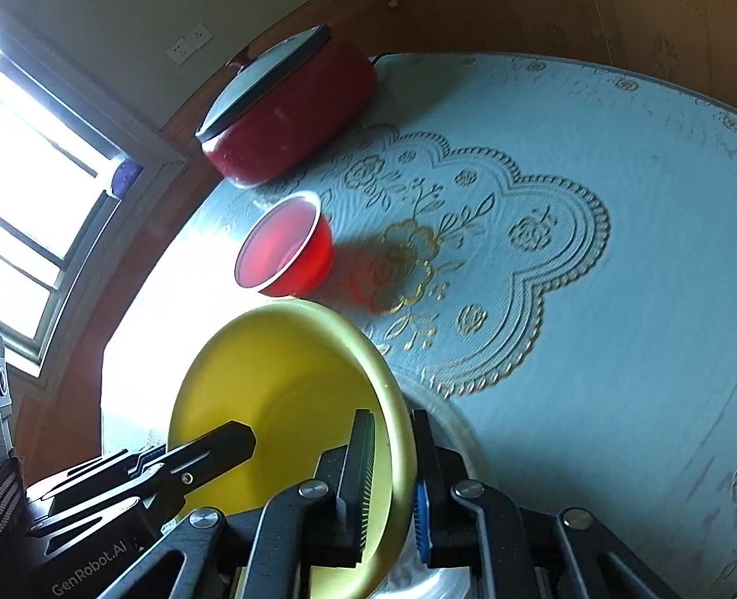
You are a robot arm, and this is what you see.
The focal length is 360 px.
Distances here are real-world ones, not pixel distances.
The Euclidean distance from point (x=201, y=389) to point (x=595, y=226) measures 25.8 centimeters.
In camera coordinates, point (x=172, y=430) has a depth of 13.8 centimeters.
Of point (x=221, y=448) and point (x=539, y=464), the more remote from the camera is point (x=539, y=464).
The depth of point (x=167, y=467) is 11.0 centimeters.
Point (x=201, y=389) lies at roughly 14.5 centimeters from the camera.
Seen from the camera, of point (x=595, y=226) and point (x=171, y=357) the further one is point (x=171, y=357).
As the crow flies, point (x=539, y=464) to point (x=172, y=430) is 18.8 centimeters.
